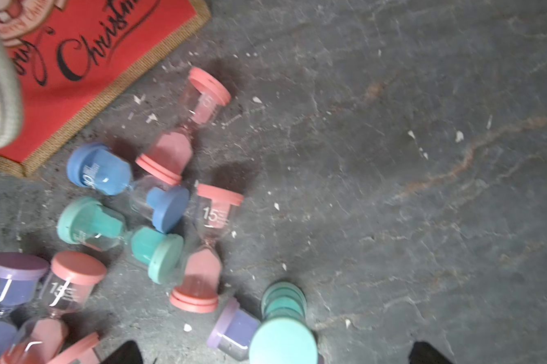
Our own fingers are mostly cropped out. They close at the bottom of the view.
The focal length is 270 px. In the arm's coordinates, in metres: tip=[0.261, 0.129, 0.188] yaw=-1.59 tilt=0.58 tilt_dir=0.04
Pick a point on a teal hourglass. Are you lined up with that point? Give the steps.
Teal hourglass: at (283, 355)
Going straight down, the gripper lands at: (291, 274)
Error right in the image ≈ -0.003 m
Error up in the image ≈ -0.033 m
Image right, in the arm's axes = (cos(yaw), sin(yaw)) = (cos(-1.59), sin(-1.59)) = (-0.019, -1.000)
Image up, in the arm's axes = (-sin(yaw), cos(yaw)) = (1.000, -0.019)
Move = error right * image right + error up * image up = -0.003 * (-0.019, -1.000) + (-0.033) * (1.000, -0.019) = (-0.033, 0.004) m
New position = tip + move = (0.261, 0.129) + (-0.033, 0.004) = (0.228, 0.133) m
Distance to move = sqrt((-0.033)^2 + 0.004^2) = 0.033 m
Lined up (within 0.02 m)? 0.033 >= 0.02, so no
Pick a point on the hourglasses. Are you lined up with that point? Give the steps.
Hourglasses: at (206, 248)
Going straight down, the gripper lands at: (291, 274)
Error right in the image ≈ -0.080 m
Error up in the image ≈ 0.024 m
Image right, in the arm's axes = (cos(yaw), sin(yaw)) = (cos(-1.59), sin(-1.59)) = (-0.019, -1.000)
Image up, in the arm's axes = (-sin(yaw), cos(yaw)) = (1.000, -0.019)
Move = error right * image right + error up * image up = -0.080 * (-0.019, -1.000) + 0.024 * (1.000, -0.019) = (0.026, 0.080) m
New position = tip + move = (0.261, 0.129) + (0.026, 0.080) = (0.287, 0.209) m
Distance to move = sqrt(0.026^2 + 0.080^2) = 0.084 m
Lined up (within 0.02 m)? 0.084 >= 0.02, so no
